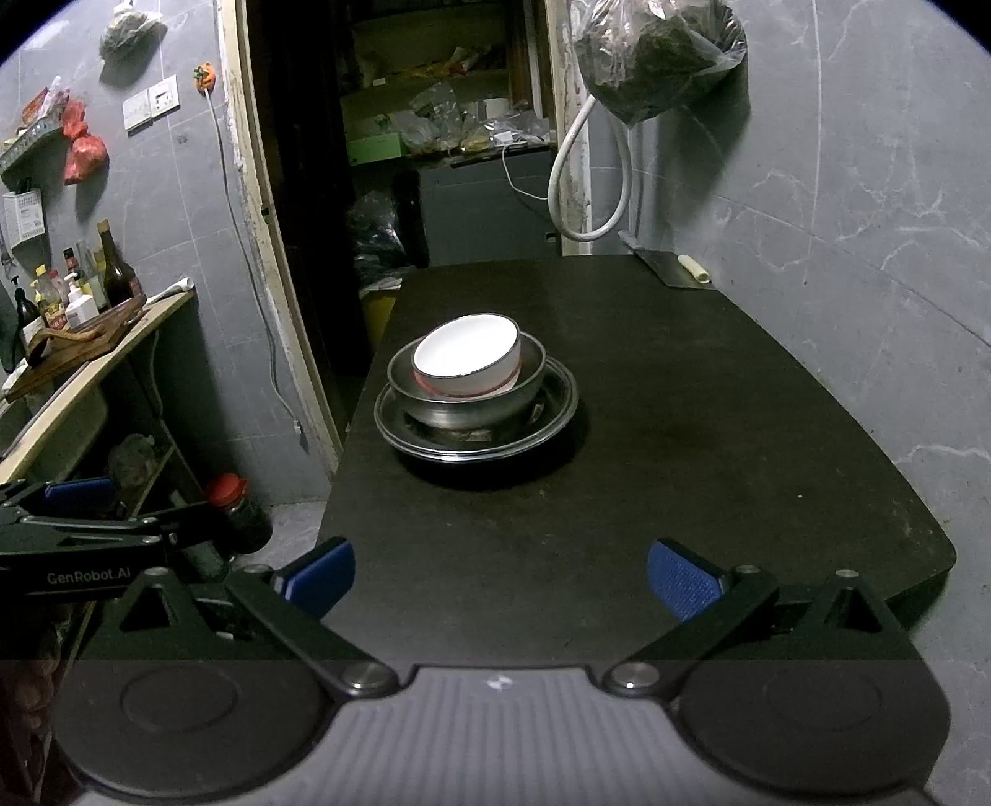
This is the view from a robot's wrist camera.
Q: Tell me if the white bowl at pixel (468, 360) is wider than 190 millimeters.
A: no
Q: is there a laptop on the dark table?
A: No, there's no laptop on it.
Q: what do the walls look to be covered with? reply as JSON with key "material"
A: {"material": "tile"}
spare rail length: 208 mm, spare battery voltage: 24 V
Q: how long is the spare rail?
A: 208 mm
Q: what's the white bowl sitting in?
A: a metal bowl
